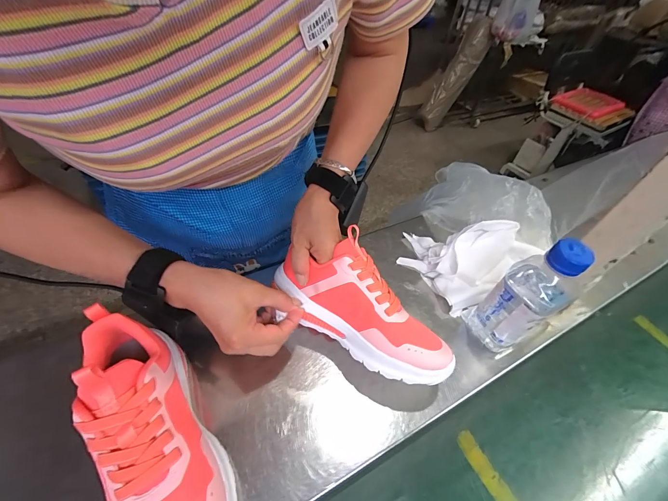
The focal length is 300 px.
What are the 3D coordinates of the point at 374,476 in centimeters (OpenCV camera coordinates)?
(4.0, 22.7, 30.1)

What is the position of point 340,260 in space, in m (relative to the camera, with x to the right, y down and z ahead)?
(0.007, 0.010, 0.309)

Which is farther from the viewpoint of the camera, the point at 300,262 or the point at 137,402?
the point at 300,262

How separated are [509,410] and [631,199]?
0.257m

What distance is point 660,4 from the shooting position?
1.411m

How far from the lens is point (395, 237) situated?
0.504 meters

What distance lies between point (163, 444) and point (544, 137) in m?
1.993

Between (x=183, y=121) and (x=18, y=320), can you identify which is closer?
(x=183, y=121)

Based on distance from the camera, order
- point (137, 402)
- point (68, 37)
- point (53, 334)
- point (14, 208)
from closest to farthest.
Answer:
point (68, 37), point (137, 402), point (14, 208), point (53, 334)

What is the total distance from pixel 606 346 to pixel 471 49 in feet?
6.737

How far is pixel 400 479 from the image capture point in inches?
11.85

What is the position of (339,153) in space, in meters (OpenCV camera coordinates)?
(0.006, -0.107, 0.330)

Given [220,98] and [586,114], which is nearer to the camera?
[220,98]

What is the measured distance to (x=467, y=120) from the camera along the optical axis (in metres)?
2.260

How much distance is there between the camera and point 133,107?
18.6 cm

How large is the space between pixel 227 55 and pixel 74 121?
10.0cm

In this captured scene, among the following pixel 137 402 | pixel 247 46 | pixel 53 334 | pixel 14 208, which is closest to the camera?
pixel 247 46

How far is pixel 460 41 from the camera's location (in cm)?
202.6

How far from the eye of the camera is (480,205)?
1.521ft

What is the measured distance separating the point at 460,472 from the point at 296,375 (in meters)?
0.196

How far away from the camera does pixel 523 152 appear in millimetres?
1719

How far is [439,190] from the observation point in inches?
22.56

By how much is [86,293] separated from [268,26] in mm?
1314
